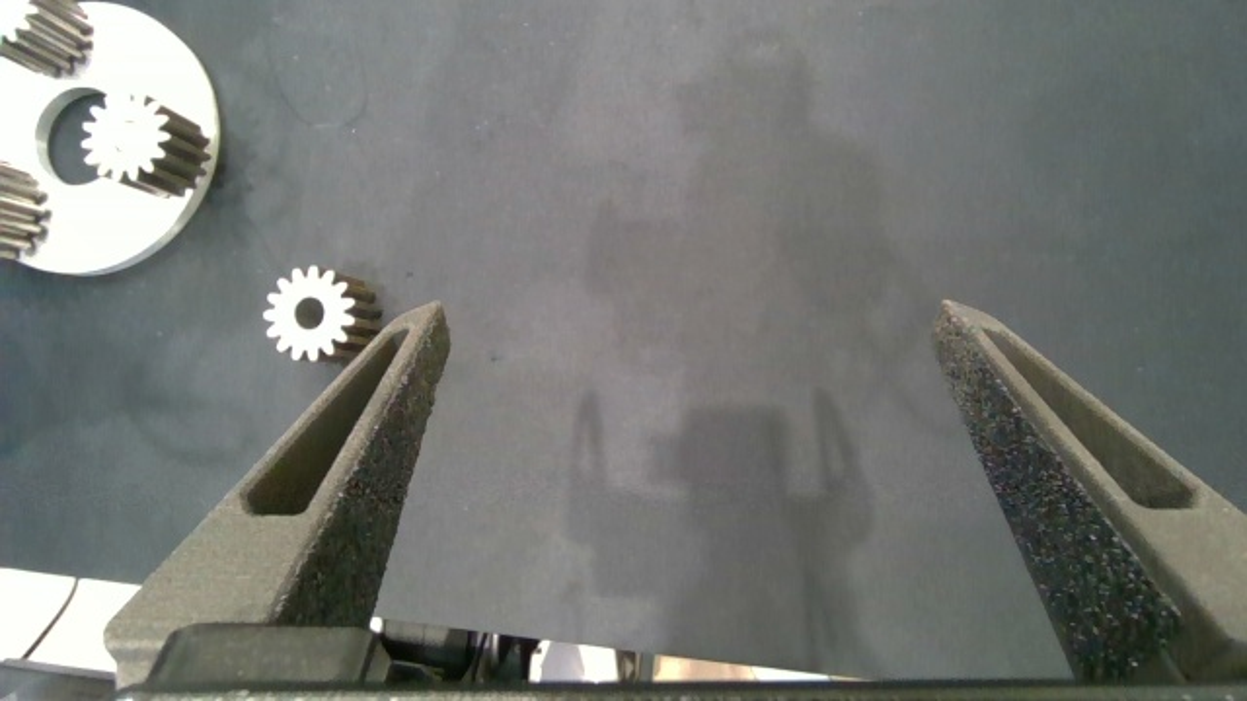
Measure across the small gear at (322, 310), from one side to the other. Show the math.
True span ≈ 3.6 cm
Edges: (322, 273), (322, 355)
Span in pixels = 355 − 273 = 82 px
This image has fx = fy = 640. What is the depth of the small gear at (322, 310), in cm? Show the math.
Distance from the camera = focal length × true span / span in pixels = 640 × 3.6 / 82 = 28.1 cm
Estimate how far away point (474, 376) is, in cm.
29.2
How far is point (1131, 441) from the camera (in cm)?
8.7
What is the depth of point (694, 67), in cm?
29.3
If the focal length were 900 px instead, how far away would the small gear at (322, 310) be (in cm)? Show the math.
Distance from the camera = focal length × true span / span in pixels = 900 × 3.6 / 82 = 39.5 cm
